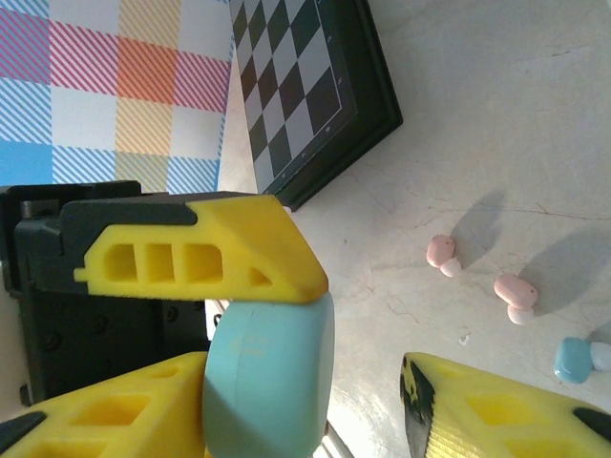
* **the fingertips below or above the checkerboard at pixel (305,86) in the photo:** below
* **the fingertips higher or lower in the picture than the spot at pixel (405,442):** higher
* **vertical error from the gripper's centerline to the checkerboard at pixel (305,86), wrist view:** 1.6 inches up
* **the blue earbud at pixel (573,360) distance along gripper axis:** 2.4 inches
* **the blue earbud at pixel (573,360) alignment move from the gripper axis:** 4.9 inches right, then 2.3 inches down
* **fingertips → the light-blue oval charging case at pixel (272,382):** 0.6 inches
